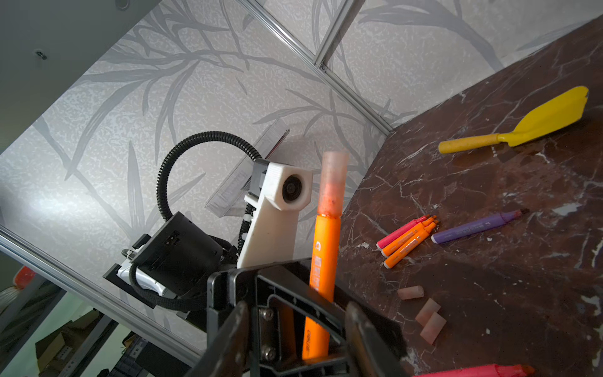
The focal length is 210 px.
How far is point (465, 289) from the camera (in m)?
0.282
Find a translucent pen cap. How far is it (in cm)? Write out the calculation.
Pixel: (334, 174)
Edges: (320, 182), (345, 185)
Apparent size = √((345 - 320)² + (185 - 182)²) = 25 px
Real size ≈ 1.4 cm
Distance from the camera = focal length · real size / apparent size = 210 · 1.4 / 25 = 11.8 cm
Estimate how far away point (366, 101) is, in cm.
86.0
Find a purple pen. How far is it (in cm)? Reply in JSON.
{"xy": [499, 219], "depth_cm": 28.6}
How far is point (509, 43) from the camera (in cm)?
47.7
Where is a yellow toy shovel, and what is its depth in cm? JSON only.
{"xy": [543, 118], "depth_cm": 31.7}
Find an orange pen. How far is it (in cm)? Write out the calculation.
Pixel: (403, 252)
Edges: (385, 266), (438, 221)
Apparent size = √((438 - 385)² + (266 - 221)²) = 70 px
Real size ≈ 12.3 cm
Distance from the camera = focal length · real size / apparent size = 210 · 12.3 / 70 = 36.9 cm
